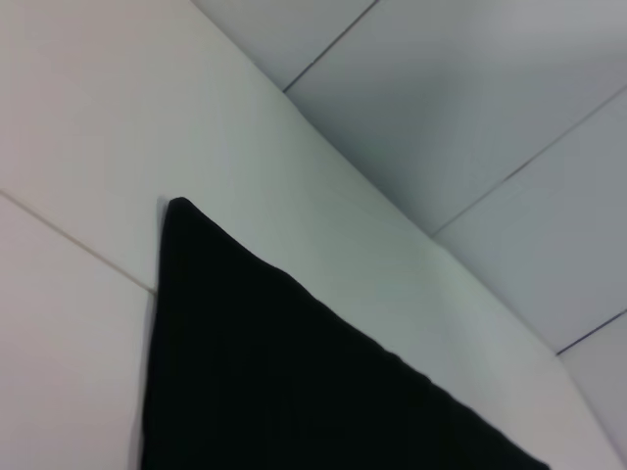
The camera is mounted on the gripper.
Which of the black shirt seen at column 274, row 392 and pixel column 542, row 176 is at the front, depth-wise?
The black shirt seen at column 274, row 392
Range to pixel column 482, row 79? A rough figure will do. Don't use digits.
Thirty-four inches
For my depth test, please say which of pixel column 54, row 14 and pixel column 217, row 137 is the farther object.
Pixel column 217, row 137
